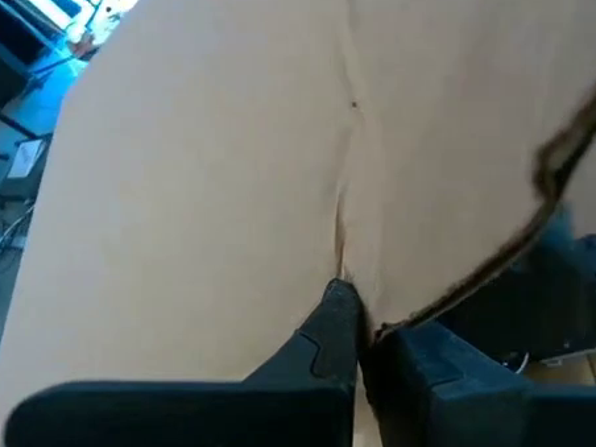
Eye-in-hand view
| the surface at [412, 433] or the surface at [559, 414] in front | surface at [559, 414] |
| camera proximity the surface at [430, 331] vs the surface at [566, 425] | surface at [566, 425] |
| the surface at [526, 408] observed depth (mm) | 34 |
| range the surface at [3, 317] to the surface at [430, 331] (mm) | 655 |
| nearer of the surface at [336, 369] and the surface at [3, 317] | surface at [336, 369] |
